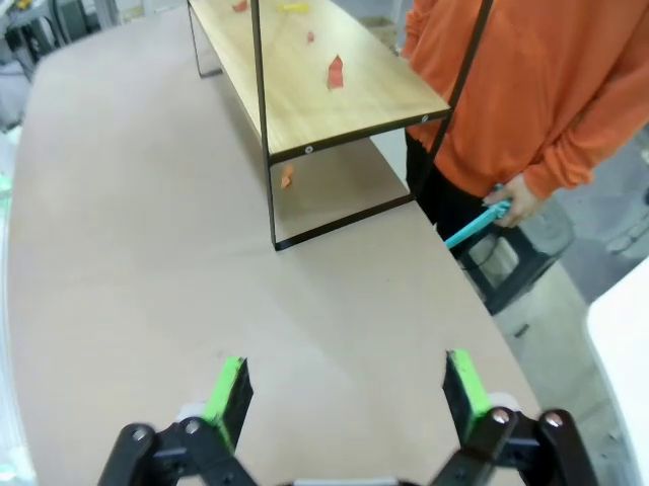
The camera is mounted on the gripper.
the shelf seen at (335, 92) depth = 35 centimetres
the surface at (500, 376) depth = 38 centimetres
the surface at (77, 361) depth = 36 centimetres
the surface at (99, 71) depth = 62 centimetres
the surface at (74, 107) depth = 56 centimetres
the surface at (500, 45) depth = 44 centimetres
